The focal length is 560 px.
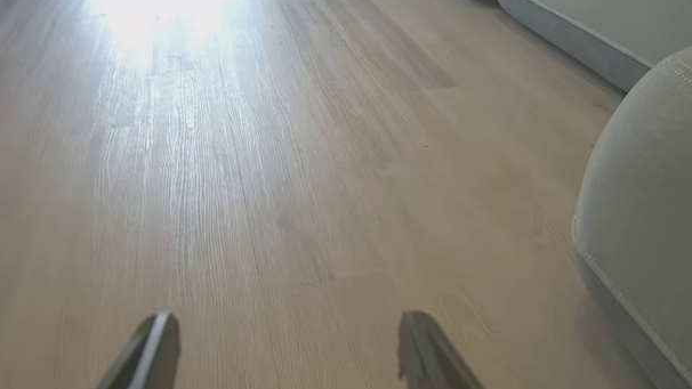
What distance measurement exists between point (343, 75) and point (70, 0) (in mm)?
1293

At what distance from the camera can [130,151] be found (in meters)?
1.127

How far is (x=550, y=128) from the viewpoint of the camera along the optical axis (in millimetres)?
1163

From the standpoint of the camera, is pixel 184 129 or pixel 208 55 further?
pixel 208 55

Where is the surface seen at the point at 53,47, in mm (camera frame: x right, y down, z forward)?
(-875, -441, 1667)

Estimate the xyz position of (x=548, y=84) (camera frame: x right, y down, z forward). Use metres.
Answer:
(0.452, -0.244, 1.334)

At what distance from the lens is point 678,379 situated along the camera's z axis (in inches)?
20.68

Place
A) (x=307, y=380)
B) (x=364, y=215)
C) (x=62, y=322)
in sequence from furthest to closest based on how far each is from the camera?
(x=364, y=215)
(x=62, y=322)
(x=307, y=380)

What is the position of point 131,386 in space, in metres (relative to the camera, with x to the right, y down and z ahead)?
(-0.034, 0.030, 0.083)

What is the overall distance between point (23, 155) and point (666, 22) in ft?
4.130

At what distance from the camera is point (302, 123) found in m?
1.202

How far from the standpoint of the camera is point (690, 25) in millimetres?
1027

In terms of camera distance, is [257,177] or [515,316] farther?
[257,177]

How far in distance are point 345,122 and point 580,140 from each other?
459 mm

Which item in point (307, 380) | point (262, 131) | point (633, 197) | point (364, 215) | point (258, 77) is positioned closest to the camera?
point (633, 197)

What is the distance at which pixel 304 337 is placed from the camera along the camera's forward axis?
2.304 feet

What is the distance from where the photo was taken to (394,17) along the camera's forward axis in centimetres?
176.4

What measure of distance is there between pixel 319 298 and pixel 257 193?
29.2 centimetres

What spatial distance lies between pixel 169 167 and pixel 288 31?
773mm

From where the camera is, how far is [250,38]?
1.658 m

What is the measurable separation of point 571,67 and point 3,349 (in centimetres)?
132.5

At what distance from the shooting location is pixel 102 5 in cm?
202.0

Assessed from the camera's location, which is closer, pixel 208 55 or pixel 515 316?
pixel 515 316
